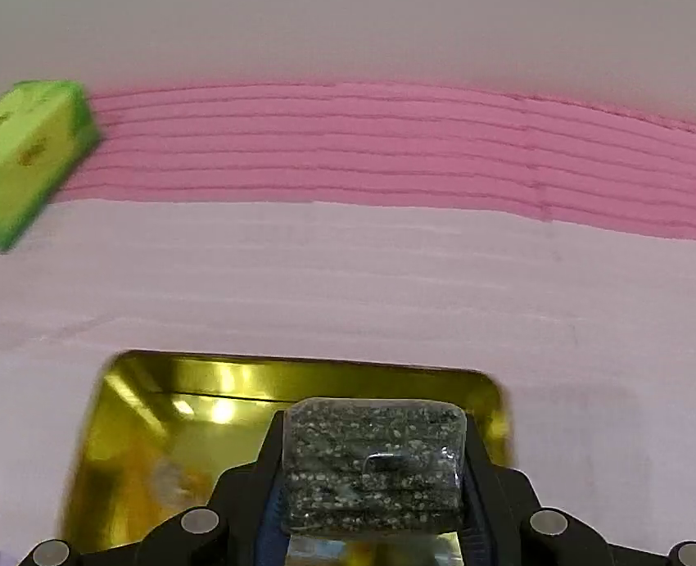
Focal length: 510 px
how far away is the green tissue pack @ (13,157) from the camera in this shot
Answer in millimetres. From where the picture was taken, the green tissue pack @ (13,157) is about 285 mm away.
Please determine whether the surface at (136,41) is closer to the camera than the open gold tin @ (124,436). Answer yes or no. No
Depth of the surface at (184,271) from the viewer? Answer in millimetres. Relative to the camera, the surface at (184,271) sits at a depth of 287 mm.
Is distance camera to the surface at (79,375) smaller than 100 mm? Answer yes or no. No
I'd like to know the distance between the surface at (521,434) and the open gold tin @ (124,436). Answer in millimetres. The 3D distance between the surface at (521,434) and the open gold tin @ (124,436) comes to 184 mm.
